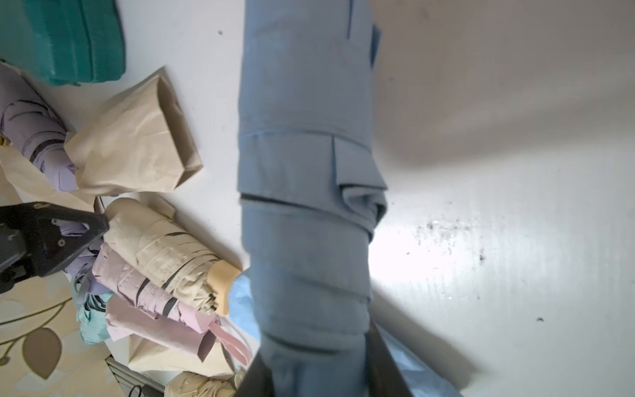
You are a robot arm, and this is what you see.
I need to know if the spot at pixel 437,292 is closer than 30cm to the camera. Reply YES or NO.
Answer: YES
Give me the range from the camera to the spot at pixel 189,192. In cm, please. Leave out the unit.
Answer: 22.9
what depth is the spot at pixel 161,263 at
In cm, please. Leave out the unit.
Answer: 23.0
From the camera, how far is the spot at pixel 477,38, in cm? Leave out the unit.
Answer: 10.1
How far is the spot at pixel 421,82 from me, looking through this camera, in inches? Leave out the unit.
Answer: 4.6
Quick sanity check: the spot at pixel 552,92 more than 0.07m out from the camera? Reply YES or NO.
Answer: YES
